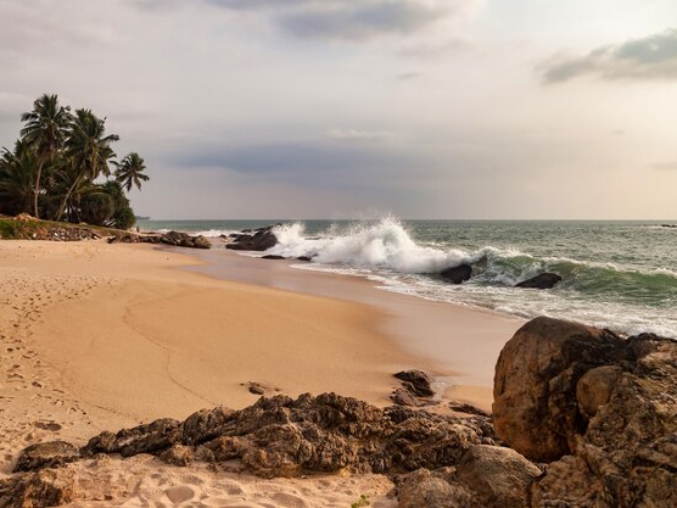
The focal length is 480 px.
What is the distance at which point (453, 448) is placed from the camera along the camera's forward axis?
4740 mm

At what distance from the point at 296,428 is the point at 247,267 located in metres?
24.7

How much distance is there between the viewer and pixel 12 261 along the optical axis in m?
20.8

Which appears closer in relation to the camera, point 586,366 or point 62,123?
point 586,366

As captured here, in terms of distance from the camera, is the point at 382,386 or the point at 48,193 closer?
the point at 382,386

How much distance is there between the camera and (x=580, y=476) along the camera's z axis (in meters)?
2.82

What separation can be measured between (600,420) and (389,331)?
1001 centimetres

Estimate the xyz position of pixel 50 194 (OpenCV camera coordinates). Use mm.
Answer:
(-29304, -6058, 49306)

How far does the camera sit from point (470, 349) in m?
11.4

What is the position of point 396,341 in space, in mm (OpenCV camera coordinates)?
(1444, 2189, 11931)

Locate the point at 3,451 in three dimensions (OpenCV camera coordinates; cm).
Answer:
(-359, 211, 519)

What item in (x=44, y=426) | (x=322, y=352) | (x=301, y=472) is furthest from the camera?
(x=322, y=352)

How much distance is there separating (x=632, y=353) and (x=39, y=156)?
162 ft

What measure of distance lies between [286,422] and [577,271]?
72.3 ft

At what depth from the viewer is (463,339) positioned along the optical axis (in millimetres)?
12193

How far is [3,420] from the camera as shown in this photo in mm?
5939

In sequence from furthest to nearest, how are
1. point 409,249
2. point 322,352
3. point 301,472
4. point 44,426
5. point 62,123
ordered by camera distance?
1. point 62,123
2. point 409,249
3. point 322,352
4. point 44,426
5. point 301,472

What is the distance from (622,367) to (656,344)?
1.28 ft

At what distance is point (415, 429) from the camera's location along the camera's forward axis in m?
4.99

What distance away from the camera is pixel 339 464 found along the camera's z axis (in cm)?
462

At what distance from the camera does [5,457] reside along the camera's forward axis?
5.06 meters

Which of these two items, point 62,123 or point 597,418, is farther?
point 62,123

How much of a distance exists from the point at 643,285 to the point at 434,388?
52.6ft
